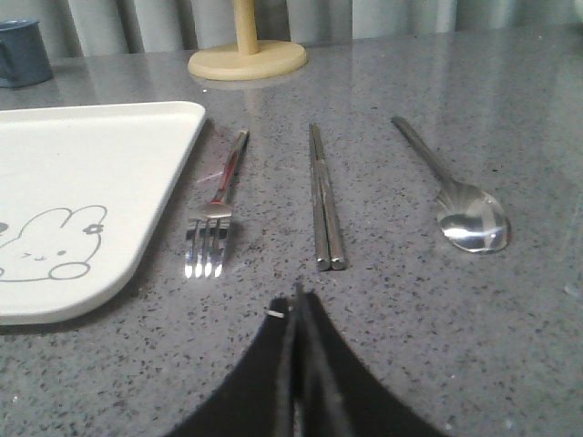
Of the spoon at pixel (455,196) and the silver fork at pixel (216,209), how many sit further right in the photo than the silver fork at pixel (216,209): none or one?

one

Suppose the silver fork at pixel (216,209) stays put and the gripper edges left from the camera's view. Does the gap between them shrink?

yes

With the gripper at the image centre, which of its sides is more likely to bump the spoon at pixel (455,196), right or left?

right

